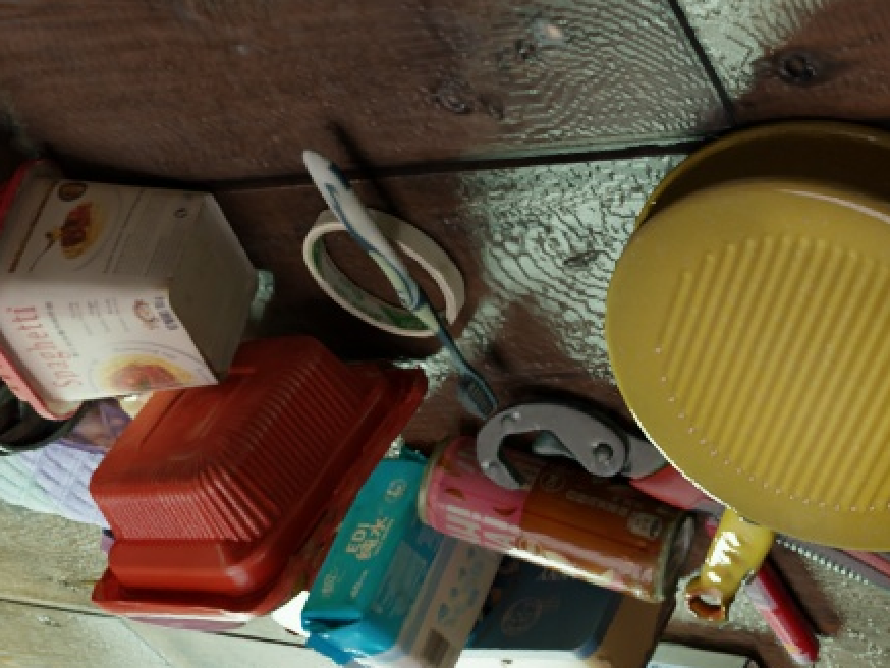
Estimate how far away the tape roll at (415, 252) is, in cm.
94.5
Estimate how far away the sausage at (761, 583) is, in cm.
104.3
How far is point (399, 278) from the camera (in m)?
0.91
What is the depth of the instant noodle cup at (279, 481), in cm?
101.1
